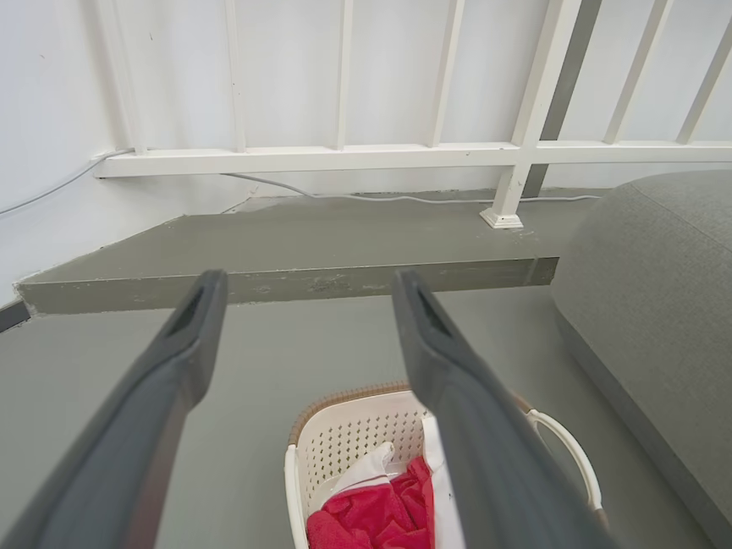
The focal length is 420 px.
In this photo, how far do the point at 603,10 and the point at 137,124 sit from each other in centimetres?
103.4

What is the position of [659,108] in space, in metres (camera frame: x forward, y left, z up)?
(1.065, -0.698, 0.398)

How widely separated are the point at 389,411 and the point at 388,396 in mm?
26

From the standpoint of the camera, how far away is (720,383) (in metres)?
0.47

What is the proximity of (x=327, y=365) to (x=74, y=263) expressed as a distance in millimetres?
534

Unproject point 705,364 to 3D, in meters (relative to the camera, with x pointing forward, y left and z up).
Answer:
(0.487, -0.358, -0.095)

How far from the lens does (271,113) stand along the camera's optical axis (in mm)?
964

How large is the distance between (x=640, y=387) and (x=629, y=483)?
135 millimetres

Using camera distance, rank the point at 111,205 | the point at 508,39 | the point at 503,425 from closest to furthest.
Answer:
the point at 503,425
the point at 111,205
the point at 508,39

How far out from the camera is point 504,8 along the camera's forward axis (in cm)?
96.0

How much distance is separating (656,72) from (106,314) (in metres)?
1.31

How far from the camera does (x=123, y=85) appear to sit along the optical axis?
644 millimetres

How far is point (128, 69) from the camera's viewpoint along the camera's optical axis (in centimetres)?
63.2

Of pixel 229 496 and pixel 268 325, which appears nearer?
pixel 229 496

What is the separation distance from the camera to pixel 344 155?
0.81 metres

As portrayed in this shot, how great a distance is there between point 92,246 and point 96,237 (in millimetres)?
21

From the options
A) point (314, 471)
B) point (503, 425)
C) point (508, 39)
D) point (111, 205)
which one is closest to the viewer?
point (503, 425)

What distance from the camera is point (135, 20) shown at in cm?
64.7

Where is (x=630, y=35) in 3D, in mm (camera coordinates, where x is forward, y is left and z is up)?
(1010, -610, 553)

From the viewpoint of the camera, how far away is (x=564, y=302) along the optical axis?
0.71 m

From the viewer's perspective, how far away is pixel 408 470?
533 millimetres

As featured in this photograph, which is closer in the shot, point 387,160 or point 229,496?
point 229,496

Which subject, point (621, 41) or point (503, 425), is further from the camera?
point (621, 41)
